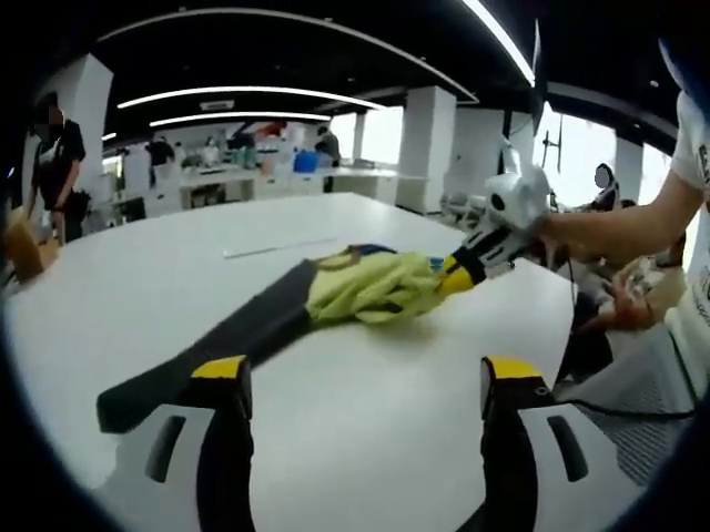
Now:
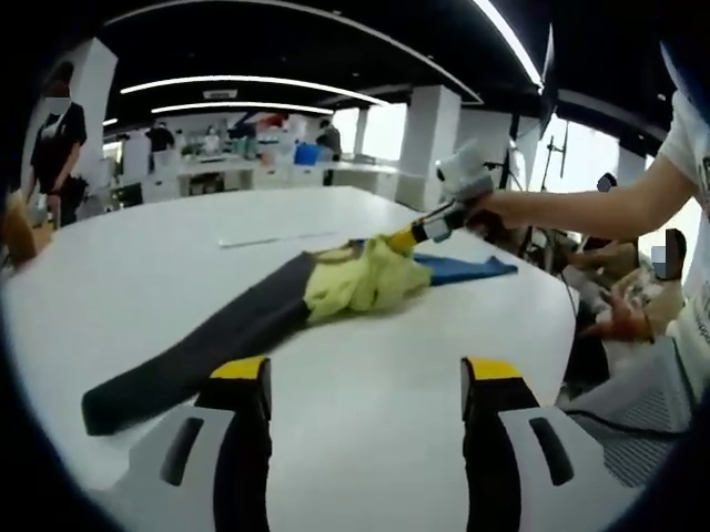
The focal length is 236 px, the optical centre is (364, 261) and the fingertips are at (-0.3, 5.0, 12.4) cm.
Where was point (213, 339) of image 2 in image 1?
[221, 345]
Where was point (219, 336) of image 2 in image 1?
[226, 342]
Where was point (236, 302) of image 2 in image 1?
[242, 310]
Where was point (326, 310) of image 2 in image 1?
[330, 316]
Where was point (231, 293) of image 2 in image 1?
[236, 302]
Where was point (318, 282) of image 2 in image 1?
[320, 288]
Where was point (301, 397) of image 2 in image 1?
[305, 396]
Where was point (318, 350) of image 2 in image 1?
[322, 353]
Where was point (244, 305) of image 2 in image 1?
[249, 313]
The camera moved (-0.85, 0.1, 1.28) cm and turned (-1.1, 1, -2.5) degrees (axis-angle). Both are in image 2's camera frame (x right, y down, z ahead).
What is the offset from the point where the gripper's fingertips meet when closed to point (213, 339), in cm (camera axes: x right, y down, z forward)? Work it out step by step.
Match in image 1: (221, 345)
Lens distortion: too large to triangulate
Depth ≈ 21.6 cm
Right of the camera ≈ -17.1 cm
Down from the camera ≈ 8.9 cm
From the fingertips = (right, down, depth) - fingertips = (-17.1, 8.9, 21.6) - (-0.3, 5.0, 12.4) = (-16.8, 3.9, 9.2) cm
Between the fingers? no
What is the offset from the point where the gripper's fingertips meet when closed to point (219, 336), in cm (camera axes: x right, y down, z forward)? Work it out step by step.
Match in image 1: (226, 342)
Lens distortion: too large to triangulate
Depth ≈ 22.3 cm
Right of the camera ≈ -16.7 cm
Down from the camera ≈ 8.6 cm
From the fingertips = (right, down, depth) - fingertips = (-16.7, 8.6, 22.3) - (-0.3, 5.0, 12.4) = (-16.4, 3.6, 9.9) cm
Between the fingers? no
